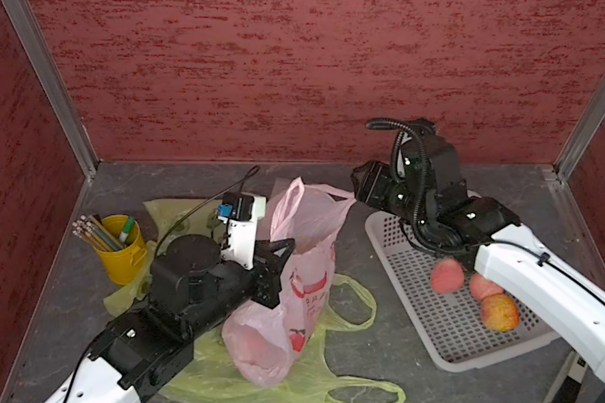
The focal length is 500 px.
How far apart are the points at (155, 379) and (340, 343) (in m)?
0.494
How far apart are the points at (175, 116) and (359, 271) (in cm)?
55.5
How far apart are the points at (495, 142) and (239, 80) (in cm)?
62.6
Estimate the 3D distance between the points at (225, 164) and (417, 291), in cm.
56.3
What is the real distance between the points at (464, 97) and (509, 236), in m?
0.625
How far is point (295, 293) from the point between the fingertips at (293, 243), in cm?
8.2
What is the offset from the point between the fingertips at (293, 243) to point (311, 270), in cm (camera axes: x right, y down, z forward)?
2.7, 4.6, 7.0
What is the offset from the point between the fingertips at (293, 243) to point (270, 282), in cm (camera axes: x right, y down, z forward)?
-2.5, 4.1, -9.7
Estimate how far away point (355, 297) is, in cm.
100.2
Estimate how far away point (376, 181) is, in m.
0.713
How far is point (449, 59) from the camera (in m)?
1.031
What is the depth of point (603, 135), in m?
1.125
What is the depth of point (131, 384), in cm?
48.4
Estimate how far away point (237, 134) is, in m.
1.189
